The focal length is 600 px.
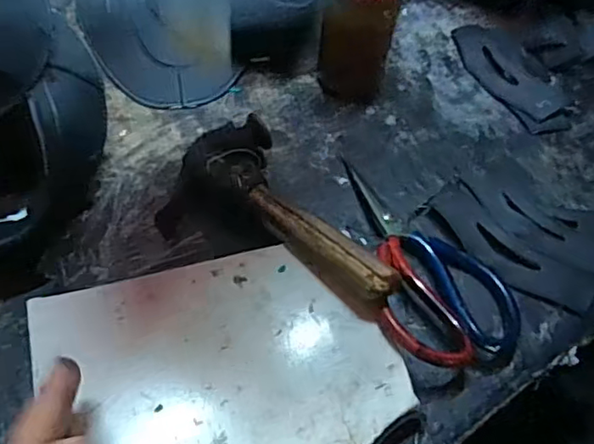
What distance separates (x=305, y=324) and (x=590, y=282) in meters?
0.215

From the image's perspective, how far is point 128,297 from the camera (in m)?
0.392

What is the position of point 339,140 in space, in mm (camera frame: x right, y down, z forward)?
(36, -70, 507)

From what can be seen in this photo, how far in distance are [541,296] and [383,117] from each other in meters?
0.202

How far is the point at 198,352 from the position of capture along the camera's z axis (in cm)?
37.2

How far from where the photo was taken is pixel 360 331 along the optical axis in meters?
0.388

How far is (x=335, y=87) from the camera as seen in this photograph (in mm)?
534

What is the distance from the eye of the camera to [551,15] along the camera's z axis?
58.8 cm

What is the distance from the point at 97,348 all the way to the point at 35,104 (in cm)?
16.7

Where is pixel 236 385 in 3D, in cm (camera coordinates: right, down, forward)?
(-3.7, 9.9, 36.2)

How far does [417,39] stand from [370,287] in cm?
31.6

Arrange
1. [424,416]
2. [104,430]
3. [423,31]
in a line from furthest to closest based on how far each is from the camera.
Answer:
[423,31], [424,416], [104,430]

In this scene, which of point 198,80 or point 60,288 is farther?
point 198,80

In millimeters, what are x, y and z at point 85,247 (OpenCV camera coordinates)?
(-152, 19, 426)

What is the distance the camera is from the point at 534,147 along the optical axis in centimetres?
51.6

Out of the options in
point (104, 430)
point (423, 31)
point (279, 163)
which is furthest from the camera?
point (423, 31)

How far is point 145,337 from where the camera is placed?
377 mm

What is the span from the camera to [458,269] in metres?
0.437

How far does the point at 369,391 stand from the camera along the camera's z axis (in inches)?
14.39

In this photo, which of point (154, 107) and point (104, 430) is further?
point (154, 107)

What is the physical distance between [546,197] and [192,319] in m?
0.300
